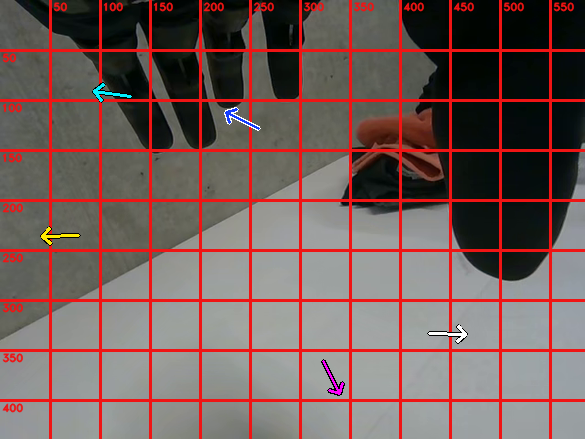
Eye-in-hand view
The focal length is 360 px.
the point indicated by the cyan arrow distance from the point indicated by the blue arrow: 25 centimeters
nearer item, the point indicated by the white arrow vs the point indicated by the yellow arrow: The point indicated by the white arrow
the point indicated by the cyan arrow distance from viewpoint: 59 centimeters
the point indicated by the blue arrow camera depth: 75 centimeters
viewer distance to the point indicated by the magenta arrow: 28 centimeters
